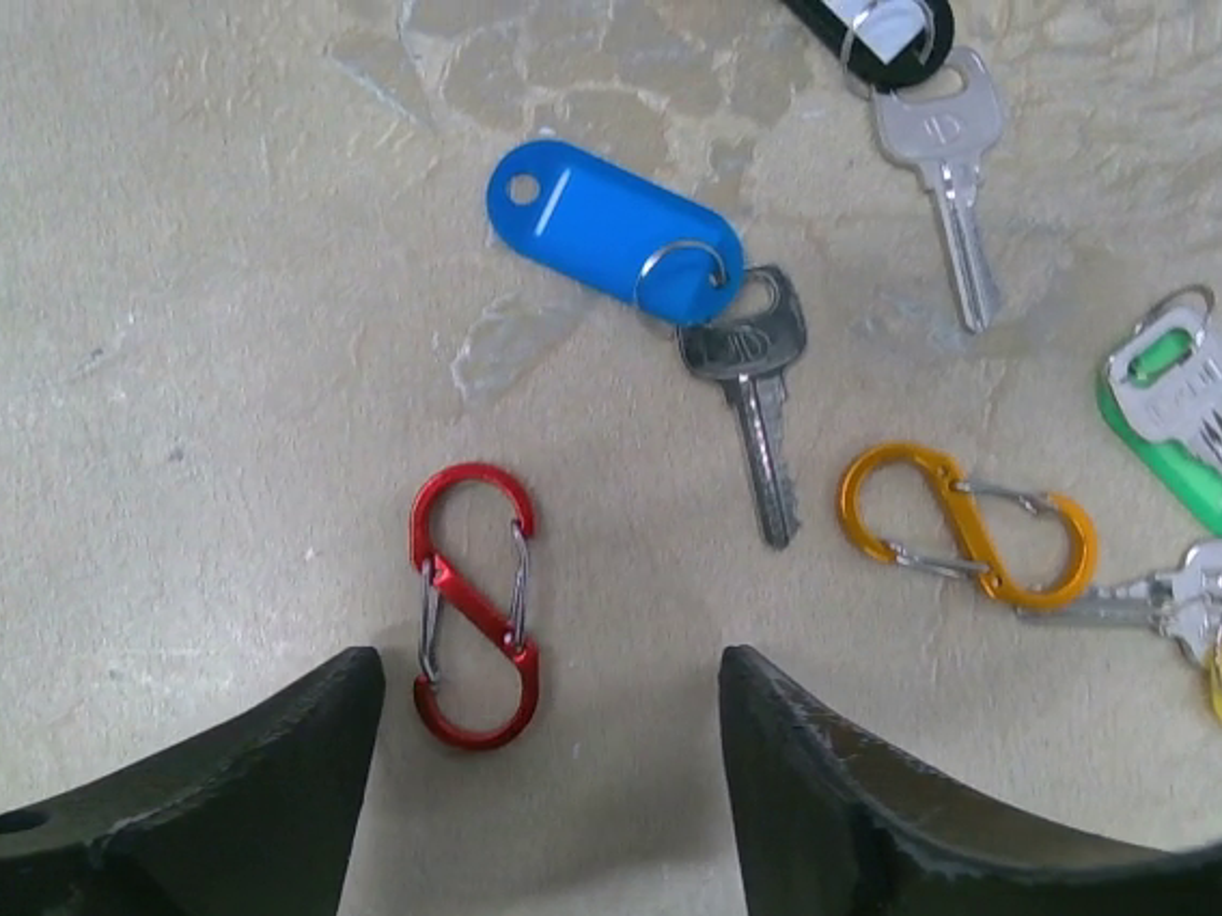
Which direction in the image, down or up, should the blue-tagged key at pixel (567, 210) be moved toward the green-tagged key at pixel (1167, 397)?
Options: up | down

down

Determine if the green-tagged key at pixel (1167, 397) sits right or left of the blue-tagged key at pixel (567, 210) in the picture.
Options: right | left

right

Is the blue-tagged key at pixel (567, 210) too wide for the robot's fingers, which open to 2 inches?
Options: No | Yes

No

